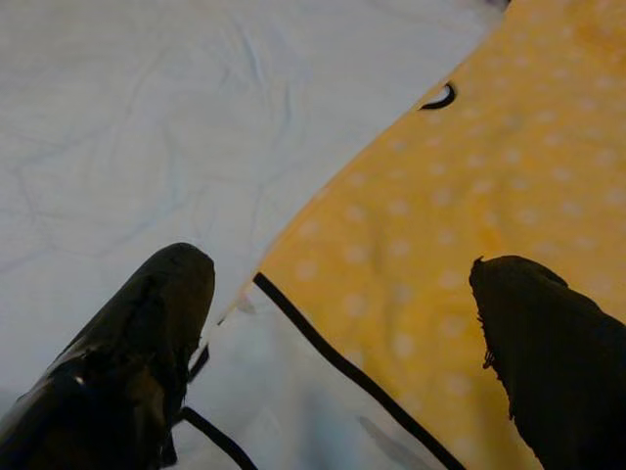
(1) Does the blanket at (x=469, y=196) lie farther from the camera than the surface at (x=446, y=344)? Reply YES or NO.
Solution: YES
